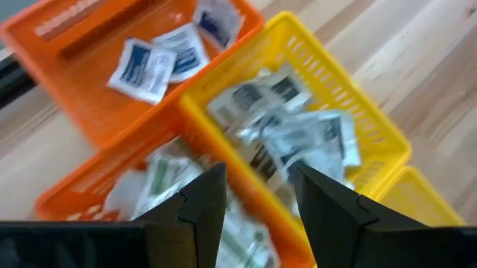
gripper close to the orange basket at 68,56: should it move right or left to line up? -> left
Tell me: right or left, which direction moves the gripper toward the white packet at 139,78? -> left
